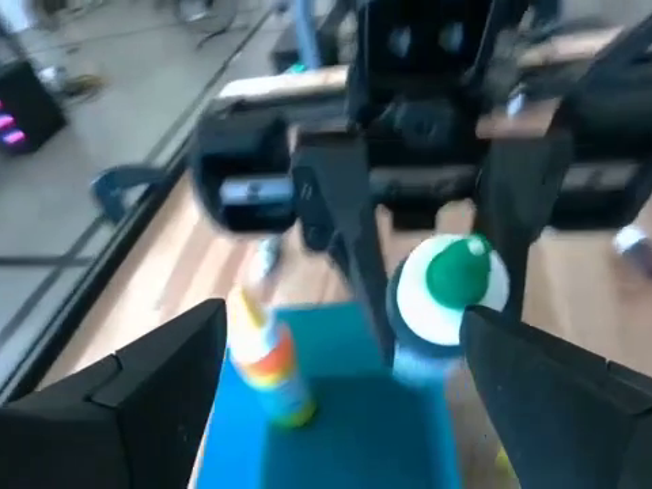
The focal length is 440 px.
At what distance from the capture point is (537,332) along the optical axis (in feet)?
0.29

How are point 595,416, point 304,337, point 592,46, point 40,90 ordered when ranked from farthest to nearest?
point 40,90
point 592,46
point 304,337
point 595,416

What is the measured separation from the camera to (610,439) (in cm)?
6.4

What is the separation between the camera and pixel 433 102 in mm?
169

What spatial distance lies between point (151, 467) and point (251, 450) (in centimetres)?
22.8

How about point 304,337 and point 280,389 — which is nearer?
point 280,389

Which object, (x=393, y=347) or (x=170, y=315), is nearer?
(x=393, y=347)

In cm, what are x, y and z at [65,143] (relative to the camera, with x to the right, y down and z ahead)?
(-182.2, -70.8, 301.8)

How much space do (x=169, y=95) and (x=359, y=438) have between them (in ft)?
11.34

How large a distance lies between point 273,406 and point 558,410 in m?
0.22

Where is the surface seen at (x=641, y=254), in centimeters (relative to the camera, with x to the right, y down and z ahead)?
(22.9, 0.7, 32.1)

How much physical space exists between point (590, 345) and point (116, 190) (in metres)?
0.52

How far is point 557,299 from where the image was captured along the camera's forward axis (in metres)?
0.33

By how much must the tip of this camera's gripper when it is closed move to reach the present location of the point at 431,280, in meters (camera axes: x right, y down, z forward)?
(0.020, -0.011, 0.004)

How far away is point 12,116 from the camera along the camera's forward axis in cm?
285.0

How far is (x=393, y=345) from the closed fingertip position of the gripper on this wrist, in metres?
0.03

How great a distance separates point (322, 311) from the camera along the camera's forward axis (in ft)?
0.91

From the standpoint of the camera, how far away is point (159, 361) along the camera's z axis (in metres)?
0.07

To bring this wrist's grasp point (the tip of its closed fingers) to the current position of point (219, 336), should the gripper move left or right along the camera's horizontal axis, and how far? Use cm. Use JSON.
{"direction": "left", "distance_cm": 3.1}

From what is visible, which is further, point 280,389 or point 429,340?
point 280,389

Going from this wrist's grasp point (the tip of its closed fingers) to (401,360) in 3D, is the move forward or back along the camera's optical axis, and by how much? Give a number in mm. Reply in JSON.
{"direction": "forward", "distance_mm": 25}

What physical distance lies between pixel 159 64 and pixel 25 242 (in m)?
2.33

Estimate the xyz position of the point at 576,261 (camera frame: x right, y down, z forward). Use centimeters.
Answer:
(19.6, 1.3, 34.8)

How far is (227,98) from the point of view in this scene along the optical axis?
27.43 inches

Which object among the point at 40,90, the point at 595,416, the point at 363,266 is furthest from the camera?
the point at 40,90

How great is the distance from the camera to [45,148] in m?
3.03

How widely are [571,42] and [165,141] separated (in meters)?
2.54
